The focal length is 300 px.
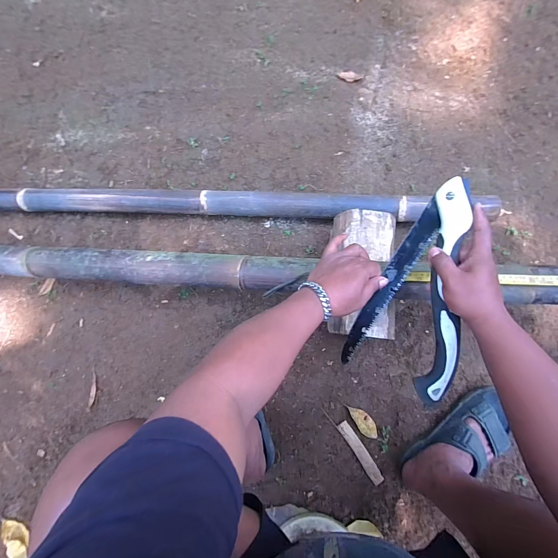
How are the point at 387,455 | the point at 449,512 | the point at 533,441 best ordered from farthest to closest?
the point at 387,455 → the point at 449,512 → the point at 533,441

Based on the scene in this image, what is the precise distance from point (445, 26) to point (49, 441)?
1515mm

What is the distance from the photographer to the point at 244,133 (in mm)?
835

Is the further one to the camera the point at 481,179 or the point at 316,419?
the point at 481,179

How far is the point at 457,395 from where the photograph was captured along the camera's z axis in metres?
0.701

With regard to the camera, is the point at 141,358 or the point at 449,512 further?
the point at 141,358

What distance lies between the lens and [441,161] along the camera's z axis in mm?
811

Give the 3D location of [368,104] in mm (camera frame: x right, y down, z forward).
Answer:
(248, -482, 842)

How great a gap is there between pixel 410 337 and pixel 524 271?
0.924ft

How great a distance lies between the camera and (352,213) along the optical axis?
2.117ft

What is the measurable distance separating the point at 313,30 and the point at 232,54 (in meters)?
0.245

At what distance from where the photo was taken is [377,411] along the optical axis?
70.6cm

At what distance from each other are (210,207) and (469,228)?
55.0 cm

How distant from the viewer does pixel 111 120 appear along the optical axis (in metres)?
0.854

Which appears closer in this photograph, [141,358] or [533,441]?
[533,441]

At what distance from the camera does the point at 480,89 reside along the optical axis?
83.6 cm

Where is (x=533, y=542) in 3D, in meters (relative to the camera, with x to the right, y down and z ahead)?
(0.320, 0.331, 0.383)

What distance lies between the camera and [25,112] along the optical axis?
868 mm

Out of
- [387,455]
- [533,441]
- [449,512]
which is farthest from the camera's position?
[387,455]

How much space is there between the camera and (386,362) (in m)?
0.725

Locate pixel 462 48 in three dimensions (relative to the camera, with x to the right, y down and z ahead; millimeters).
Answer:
(518, -649, 859)

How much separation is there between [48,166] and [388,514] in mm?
1213

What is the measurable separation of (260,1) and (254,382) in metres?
1.107
